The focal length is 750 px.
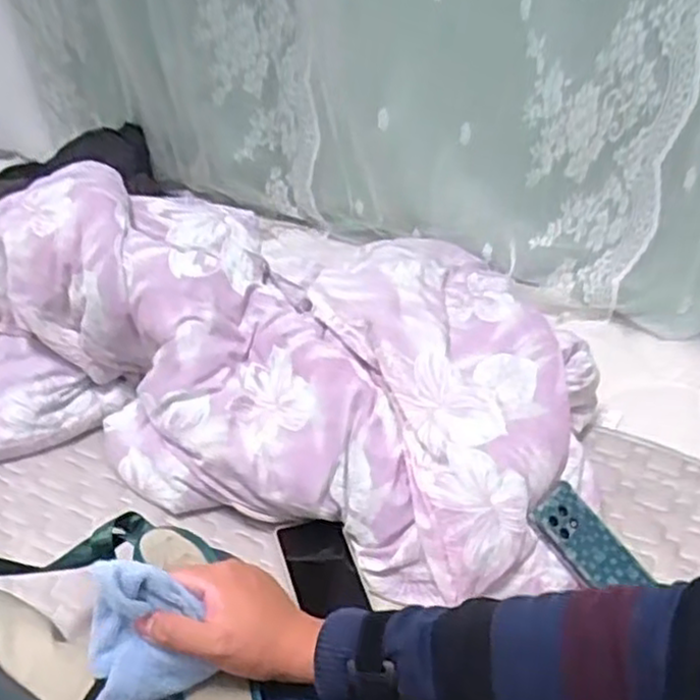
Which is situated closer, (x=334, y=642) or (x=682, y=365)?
(x=334, y=642)

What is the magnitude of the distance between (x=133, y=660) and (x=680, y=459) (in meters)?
0.734

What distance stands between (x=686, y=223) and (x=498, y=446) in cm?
56.3

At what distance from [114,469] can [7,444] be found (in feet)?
0.454

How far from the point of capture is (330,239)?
4.961 feet

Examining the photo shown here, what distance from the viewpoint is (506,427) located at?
795 mm

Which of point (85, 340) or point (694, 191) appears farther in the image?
point (694, 191)

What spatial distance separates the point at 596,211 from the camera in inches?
47.47

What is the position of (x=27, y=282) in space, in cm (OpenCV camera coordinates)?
(-38.3, -7.4, 91.6)

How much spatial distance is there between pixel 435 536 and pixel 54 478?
50.6 cm

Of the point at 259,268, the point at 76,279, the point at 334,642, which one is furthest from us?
the point at 259,268

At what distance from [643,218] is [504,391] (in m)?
0.487

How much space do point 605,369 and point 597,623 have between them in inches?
28.58

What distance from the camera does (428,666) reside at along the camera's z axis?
18.83 inches

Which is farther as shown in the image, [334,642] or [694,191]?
[694,191]

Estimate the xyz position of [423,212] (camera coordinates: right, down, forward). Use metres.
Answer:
(0.120, -0.217, 1.325)

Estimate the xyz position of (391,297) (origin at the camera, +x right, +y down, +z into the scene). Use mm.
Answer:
(47, -55, 897)

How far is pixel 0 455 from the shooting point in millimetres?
938

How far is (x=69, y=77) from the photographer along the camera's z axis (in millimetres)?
1662

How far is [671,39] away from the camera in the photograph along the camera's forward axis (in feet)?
3.598

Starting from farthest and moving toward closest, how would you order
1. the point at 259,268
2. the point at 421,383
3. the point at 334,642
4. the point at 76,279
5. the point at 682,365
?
1. the point at 682,365
2. the point at 259,268
3. the point at 76,279
4. the point at 421,383
5. the point at 334,642

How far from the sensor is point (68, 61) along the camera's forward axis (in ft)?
5.393

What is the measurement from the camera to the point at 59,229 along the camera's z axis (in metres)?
0.901
